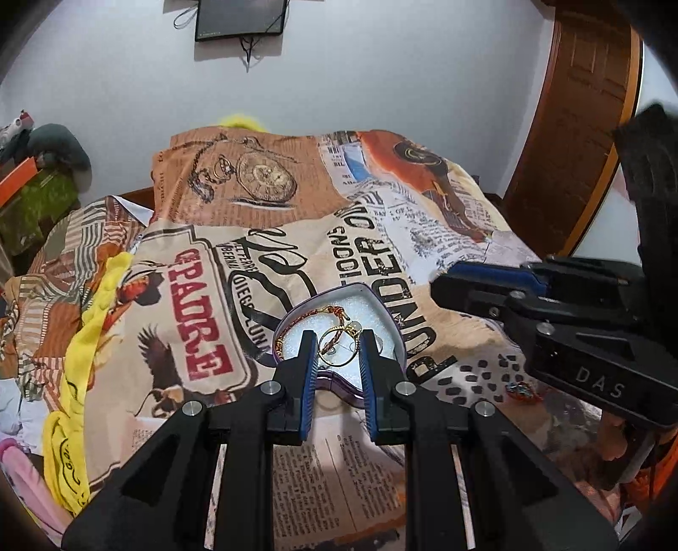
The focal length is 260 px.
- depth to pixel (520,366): 176mm.
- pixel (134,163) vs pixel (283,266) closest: Pixel (283,266).
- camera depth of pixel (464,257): 284mm.
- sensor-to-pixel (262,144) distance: 540mm.
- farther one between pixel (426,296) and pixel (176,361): Pixel (426,296).
